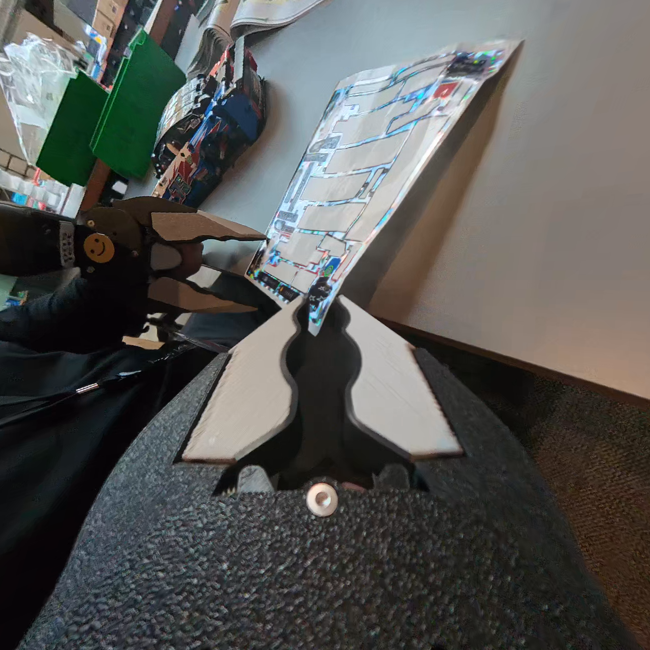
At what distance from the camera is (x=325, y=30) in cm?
29.0

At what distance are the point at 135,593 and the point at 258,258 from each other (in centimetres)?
24.5

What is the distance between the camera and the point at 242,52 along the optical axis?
310mm

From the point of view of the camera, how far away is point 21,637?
0.528ft

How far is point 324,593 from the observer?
0.04 meters

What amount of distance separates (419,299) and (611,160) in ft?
0.31

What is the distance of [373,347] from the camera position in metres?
0.10

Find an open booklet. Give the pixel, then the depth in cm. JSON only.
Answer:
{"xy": [267, 14], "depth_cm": 37.1}

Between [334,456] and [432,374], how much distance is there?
0.786ft

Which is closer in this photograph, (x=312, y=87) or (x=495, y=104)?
(x=495, y=104)

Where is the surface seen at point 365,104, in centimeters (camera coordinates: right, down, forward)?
(3.2, -17.5, 21.6)

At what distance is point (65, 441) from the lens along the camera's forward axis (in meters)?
0.22

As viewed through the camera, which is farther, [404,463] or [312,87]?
[312,87]

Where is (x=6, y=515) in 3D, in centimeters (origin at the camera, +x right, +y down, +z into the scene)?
(-20.9, 12.5, 17.9)

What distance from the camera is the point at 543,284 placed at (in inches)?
4.67

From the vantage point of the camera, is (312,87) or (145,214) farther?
(312,87)

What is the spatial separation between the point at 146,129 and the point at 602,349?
2.952 ft

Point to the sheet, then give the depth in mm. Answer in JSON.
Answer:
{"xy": [369, 169], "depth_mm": 184}

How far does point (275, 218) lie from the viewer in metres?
0.26
